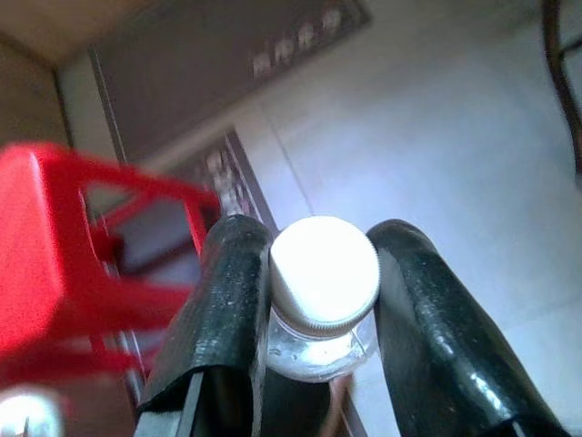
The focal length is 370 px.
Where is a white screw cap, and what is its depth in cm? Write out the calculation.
Location: (324, 259)
Opposite edges: (324, 216), (324, 336)
Size in the image = 336 - 216 = 120 px
Physical size ~ 2.8 cm
Depth = focal length * physical size / size in the image = 370 * 2.8 / 120 = 8.6 cm
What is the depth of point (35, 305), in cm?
48.8
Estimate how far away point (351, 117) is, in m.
0.847
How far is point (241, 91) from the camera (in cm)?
95.7
